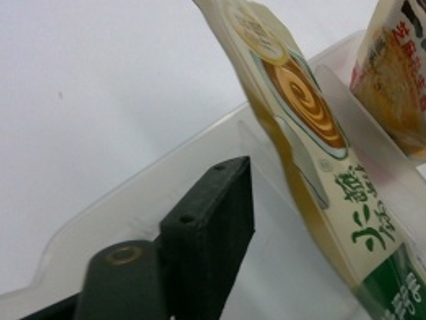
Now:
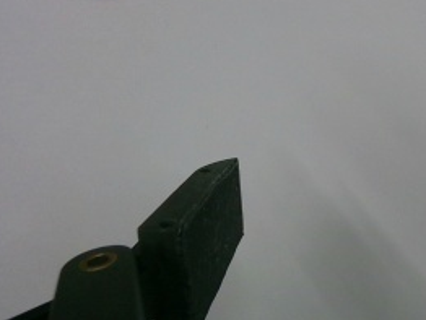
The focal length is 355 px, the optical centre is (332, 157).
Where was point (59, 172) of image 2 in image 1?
out of view
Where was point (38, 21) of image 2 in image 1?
out of view
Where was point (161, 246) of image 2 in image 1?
on the gripper
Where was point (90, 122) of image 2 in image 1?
out of view
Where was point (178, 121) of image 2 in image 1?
out of view
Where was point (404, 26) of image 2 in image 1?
out of view
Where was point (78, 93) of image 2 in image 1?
out of view
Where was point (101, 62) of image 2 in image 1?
out of view
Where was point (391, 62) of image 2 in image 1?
out of view
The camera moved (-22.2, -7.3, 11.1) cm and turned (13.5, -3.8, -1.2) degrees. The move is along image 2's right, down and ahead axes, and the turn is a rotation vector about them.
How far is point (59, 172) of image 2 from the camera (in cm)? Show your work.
Same point in image 1: out of view, so can't triangulate
Estimated depth ≈ 13.7 cm
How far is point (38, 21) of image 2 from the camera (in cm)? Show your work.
Same point in image 1: out of view, so can't triangulate
Estimated depth ≈ 17.3 cm
